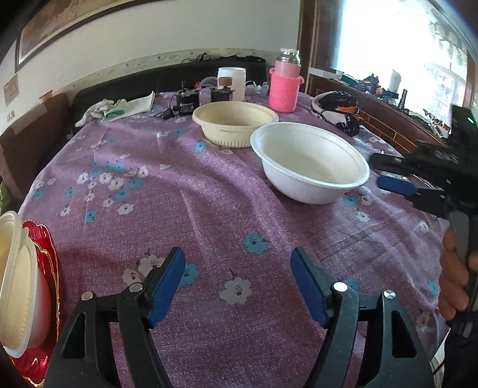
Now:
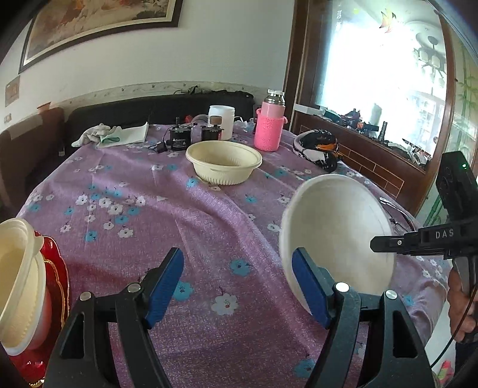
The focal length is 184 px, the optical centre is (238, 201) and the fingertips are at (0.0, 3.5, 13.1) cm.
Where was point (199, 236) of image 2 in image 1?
[207, 207]
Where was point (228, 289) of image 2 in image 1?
[241, 271]
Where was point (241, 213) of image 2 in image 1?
[256, 179]
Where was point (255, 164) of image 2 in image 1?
[271, 124]
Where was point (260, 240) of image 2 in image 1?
[278, 211]
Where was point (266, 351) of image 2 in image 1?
[282, 349]
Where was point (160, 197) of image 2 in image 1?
[164, 165]
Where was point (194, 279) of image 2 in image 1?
[200, 260]
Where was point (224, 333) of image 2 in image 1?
[233, 328]
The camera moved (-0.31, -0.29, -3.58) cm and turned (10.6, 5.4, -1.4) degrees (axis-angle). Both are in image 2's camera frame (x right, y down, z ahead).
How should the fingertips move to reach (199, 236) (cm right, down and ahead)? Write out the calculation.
Match in image 1: (207, 207)
Lens distortion: too large to triangulate
Depth by eye ≈ 22.2 cm
Right of the camera ≈ -4.8 cm
Down from the camera ≈ 4.4 cm
From the fingertips = (right, down, depth) − fingertips = (-4.8, 4.4, 22.2) − (0.0, 3.5, 13.1) = (-4.8, 0.9, 9.1) cm
If I closed now, would that point be between the fingertips? no
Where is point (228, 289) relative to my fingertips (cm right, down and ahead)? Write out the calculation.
Match in image 1: (241, 271)
Lens distortion: too large to triangulate
Depth by eye ≈ 16.8 cm
Right of the camera ≈ -0.9 cm
Down from the camera ≈ 8.8 cm
From the fingertips = (right, down, depth) − fingertips = (-0.9, 8.8, 16.8) − (0.0, 3.5, 13.1) = (-0.9, 5.3, 3.7) cm
If I closed now, would that point be between the fingertips? no
